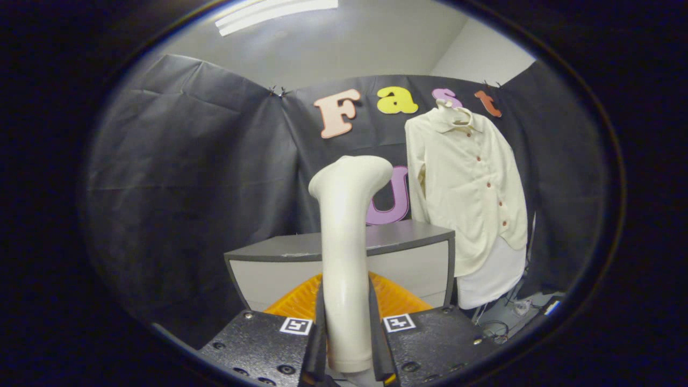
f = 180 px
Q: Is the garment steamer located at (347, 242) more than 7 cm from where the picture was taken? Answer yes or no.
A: Yes.
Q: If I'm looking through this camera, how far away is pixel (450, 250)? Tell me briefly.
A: Pixel (450, 250) sits 29.3 cm from the camera.
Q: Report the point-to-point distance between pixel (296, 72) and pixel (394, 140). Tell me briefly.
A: In the real scene, pixel (296, 72) and pixel (394, 140) are separated by 108.5 cm, point to point.
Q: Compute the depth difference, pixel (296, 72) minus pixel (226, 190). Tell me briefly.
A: Pixel (296, 72) is more remote from the camera than pixel (226, 190) by 50.1 cm.
